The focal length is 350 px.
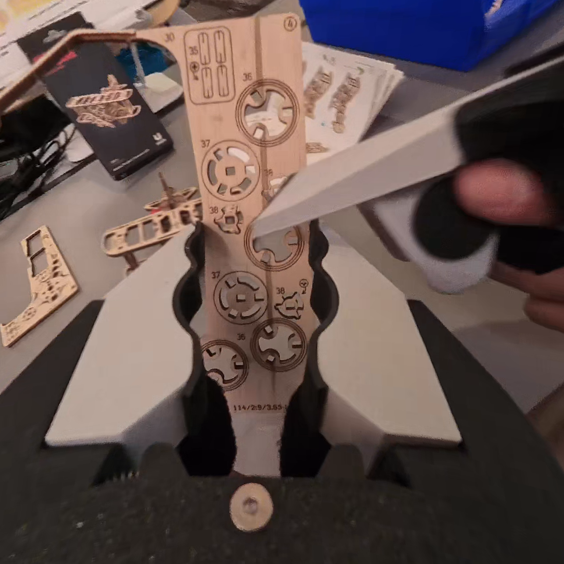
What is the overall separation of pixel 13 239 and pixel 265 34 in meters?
0.498

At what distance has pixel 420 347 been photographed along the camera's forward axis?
3.31 inches

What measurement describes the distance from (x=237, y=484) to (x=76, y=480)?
0.026m

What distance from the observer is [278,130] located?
5.41 inches

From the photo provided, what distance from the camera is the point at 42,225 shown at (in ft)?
1.515

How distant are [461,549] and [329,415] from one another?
0.029 meters

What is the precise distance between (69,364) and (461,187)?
0.114 meters

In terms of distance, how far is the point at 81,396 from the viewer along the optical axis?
0.068 meters

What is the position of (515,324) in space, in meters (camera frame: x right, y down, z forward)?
(0.144, 0.025, 0.234)

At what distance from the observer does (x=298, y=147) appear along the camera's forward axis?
0.139m

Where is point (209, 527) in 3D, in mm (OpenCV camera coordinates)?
(-10, 33, 49)

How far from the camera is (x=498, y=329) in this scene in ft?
0.772

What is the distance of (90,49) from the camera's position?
420mm

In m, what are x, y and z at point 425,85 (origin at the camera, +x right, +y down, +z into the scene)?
(0.158, -0.220, 0.393)

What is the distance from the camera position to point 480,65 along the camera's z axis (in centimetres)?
38.6

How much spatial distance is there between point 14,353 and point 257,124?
357 millimetres

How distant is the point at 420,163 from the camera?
0.100m

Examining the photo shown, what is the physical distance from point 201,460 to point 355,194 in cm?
19.4
